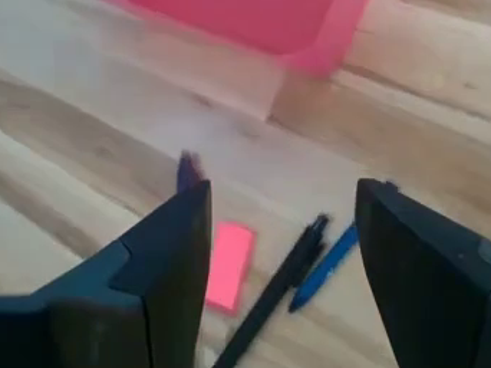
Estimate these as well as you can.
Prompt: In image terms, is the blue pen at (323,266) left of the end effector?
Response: No

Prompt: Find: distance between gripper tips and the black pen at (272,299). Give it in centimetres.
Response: 16.3 centimeters, roughly.

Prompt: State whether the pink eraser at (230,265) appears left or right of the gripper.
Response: Left, no doubt.

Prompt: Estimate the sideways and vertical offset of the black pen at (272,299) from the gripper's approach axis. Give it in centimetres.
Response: To line the gripper up with the black pen at (272,299) in its own frame, it should move 0.4 centimeters to the right and 12.4 centimeters down.

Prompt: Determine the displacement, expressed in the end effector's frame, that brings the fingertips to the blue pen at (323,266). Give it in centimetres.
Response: Measured from the fingertips in the gripper's frame, the blue pen at (323,266) lies 3.1 centimeters to the right, 10.3 centimeters down and 10.7 centimeters forward.

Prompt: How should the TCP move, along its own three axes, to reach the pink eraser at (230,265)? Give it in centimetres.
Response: It's 1.9 centimeters to the left, 11.5 centimeters down and 12.3 centimeters forward.

